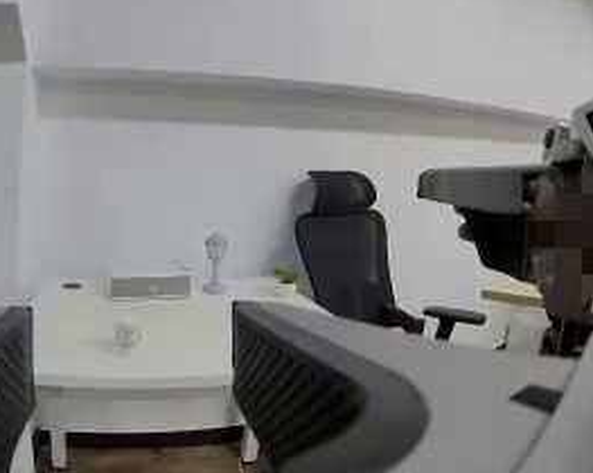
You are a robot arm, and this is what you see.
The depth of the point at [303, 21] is 1.22 m.
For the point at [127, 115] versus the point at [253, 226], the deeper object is the point at [253, 226].
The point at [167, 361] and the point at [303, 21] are 1.25 m apart.
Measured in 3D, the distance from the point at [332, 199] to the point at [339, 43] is 0.62 m.
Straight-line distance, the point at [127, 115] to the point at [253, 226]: 0.65 m.
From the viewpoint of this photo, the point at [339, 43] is 1.31 m away.
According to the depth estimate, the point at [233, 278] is 1.36 m from the camera.
